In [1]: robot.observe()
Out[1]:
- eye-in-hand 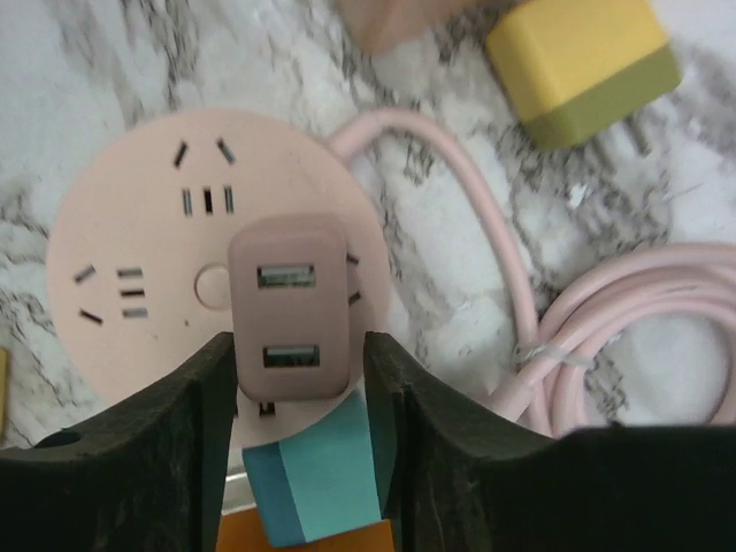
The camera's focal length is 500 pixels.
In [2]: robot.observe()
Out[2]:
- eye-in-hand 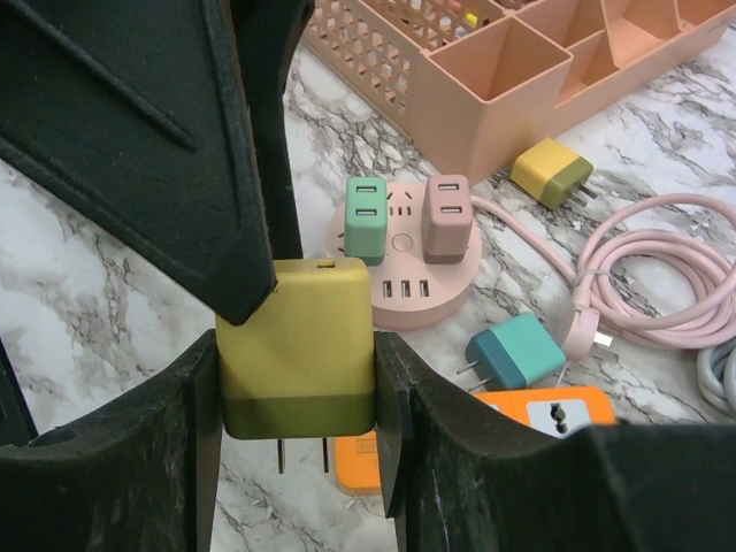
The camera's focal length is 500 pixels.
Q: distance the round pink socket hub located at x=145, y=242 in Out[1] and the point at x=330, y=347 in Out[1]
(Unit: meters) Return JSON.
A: {"estimate_m": 0.073}
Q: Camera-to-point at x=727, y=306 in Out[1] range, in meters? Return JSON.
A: {"estimate_m": 0.182}
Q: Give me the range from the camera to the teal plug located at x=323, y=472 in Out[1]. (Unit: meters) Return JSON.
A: {"estimate_m": 0.167}
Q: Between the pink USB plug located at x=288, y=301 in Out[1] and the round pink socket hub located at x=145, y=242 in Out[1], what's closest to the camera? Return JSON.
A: {"estimate": "pink USB plug"}
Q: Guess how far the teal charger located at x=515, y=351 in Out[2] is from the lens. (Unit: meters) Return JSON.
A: {"estimate_m": 0.312}
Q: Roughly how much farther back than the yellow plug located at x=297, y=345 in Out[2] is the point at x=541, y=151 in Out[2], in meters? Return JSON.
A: {"estimate_m": 0.277}
